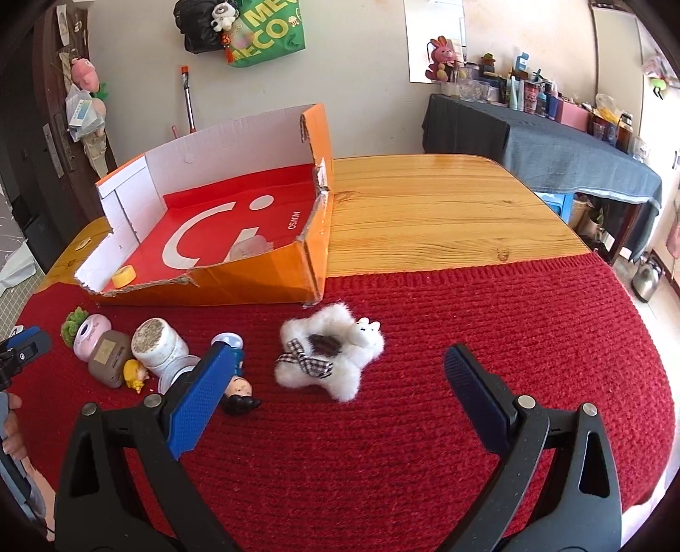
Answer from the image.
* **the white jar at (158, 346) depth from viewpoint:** 13.2 centimeters.
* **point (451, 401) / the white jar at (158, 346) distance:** 17.7 centimeters.
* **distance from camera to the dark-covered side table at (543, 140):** 48.5 centimeters.
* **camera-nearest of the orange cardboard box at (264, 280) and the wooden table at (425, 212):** The orange cardboard box.
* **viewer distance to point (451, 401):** 12.0 centimeters.
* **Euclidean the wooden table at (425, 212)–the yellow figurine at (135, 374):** 30.4 centimeters.
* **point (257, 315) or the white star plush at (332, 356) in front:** The white star plush at (332, 356).
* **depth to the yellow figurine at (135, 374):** 13.2 centimeters.
